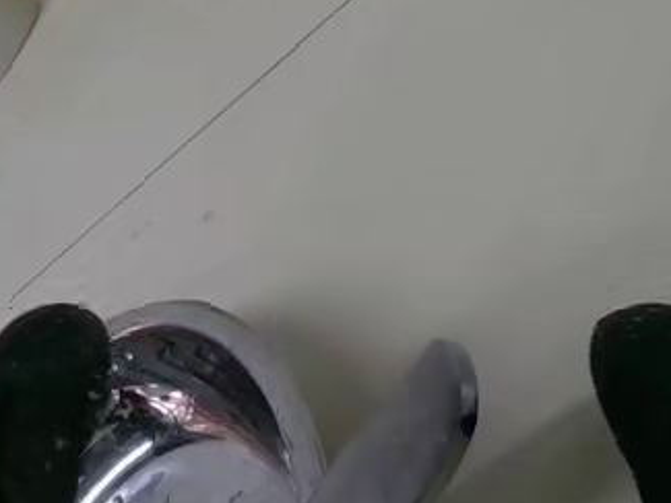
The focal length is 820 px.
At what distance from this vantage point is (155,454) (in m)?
0.173

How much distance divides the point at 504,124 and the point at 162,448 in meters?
0.096

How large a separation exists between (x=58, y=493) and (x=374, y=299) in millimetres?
81

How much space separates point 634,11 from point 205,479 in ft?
0.386

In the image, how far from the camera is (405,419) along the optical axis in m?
0.085

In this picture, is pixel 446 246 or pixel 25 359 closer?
pixel 25 359

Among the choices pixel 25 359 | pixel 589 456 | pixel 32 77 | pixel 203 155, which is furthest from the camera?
pixel 32 77

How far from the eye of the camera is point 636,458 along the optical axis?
0.299 ft

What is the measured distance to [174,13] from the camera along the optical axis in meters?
0.317

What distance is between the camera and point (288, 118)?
0.214 meters

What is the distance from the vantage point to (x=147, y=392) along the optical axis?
16.8 centimetres

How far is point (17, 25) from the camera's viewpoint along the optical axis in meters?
0.479

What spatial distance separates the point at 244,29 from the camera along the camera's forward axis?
261 millimetres

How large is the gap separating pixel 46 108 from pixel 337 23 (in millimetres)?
211

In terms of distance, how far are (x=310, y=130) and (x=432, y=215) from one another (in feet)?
0.196

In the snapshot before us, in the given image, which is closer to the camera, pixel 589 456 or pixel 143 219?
pixel 589 456

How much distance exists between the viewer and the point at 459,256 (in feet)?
0.468

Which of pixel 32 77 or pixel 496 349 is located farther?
pixel 32 77

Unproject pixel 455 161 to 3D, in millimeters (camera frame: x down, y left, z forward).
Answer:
(-17, -22, 157)

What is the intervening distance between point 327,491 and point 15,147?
1.117ft

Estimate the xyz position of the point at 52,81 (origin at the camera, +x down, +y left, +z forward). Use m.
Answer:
(-0.084, 0.139, 0.394)

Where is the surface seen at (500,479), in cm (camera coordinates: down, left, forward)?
(3.1, -2.2, 11.3)

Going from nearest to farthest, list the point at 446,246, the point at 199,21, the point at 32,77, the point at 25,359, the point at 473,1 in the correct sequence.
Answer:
1. the point at 25,359
2. the point at 446,246
3. the point at 473,1
4. the point at 199,21
5. the point at 32,77
